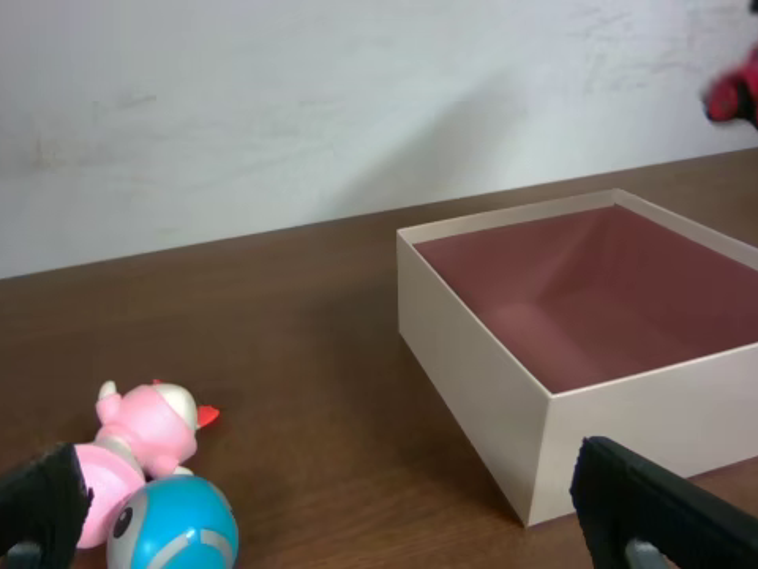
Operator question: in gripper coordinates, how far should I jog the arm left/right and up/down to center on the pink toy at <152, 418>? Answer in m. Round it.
left by 0.11 m, down by 0.13 m
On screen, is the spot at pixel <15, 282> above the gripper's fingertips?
yes
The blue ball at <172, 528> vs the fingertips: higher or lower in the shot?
lower
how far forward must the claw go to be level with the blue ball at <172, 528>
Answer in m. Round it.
0.08 m
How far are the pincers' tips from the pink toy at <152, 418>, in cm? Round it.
24 cm
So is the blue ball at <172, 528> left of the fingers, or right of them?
left
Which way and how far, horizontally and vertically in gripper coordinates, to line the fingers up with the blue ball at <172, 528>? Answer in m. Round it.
left by 0.07 m, down by 0.12 m
